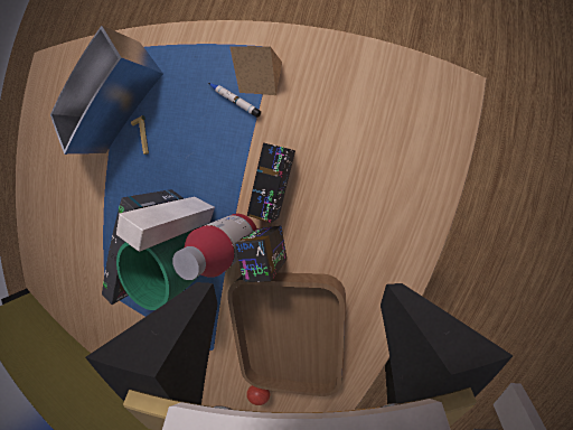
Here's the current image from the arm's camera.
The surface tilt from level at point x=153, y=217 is 90°.
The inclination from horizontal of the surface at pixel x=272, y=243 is 90°.
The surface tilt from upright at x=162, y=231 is 0°.
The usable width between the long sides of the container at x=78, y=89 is 9 cm.
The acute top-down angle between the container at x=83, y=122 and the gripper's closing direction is 40°.
